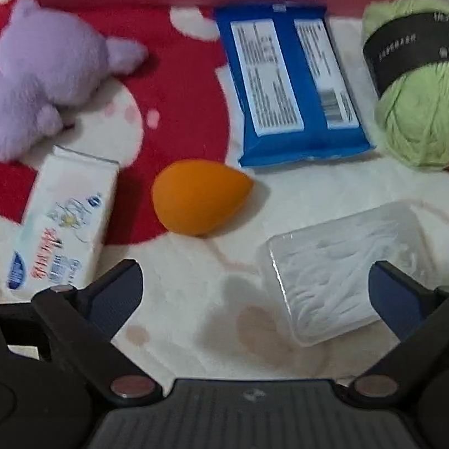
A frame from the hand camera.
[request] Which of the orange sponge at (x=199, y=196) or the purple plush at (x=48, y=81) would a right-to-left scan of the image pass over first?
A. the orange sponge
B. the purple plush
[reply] A
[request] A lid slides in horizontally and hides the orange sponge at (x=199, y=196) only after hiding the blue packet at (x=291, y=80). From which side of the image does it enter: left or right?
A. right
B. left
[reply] A
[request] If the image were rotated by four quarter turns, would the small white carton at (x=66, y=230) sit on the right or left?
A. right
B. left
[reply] B
